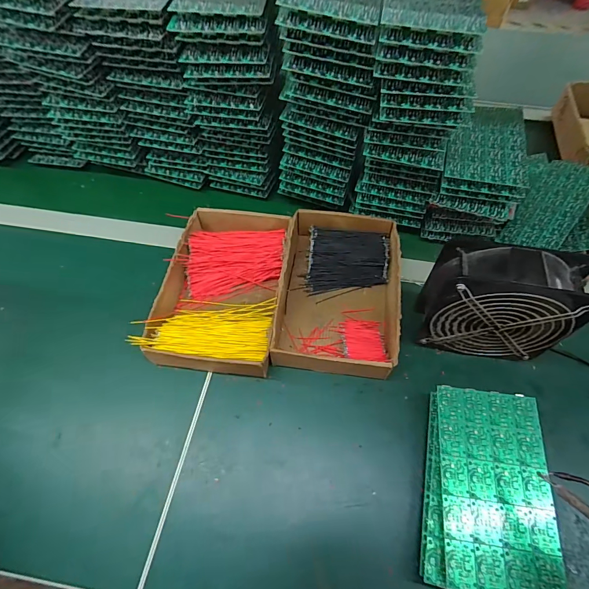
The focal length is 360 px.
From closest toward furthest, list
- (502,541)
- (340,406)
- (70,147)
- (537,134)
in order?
(502,541)
(340,406)
(70,147)
(537,134)

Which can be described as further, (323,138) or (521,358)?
(323,138)

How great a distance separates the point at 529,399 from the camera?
1.216ft

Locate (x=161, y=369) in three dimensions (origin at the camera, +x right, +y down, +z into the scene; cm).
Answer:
(-16.7, 9.8, 46.2)

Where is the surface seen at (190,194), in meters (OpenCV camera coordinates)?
(-0.179, -0.173, 0.639)

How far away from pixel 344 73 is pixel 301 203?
219mm

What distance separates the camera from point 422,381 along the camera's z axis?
16.94 inches

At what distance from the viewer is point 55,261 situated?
0.53m

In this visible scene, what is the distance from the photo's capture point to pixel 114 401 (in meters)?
0.44

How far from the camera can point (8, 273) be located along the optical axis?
1.713ft

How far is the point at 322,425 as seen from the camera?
0.41m

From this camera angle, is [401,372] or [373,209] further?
[373,209]

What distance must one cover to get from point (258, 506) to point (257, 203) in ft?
1.48

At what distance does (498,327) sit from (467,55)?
0.30 metres

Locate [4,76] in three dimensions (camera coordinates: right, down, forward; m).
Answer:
(-0.433, -0.326, 0.565)

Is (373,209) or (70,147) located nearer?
(373,209)

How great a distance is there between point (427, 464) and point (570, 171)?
0.53 m

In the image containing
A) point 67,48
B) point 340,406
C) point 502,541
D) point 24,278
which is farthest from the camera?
point 24,278

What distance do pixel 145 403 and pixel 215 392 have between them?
86mm

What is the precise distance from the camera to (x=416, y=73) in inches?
15.51

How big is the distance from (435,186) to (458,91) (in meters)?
0.14

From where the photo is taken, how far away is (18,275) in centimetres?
52.1

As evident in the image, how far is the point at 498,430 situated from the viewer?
35.9 centimetres
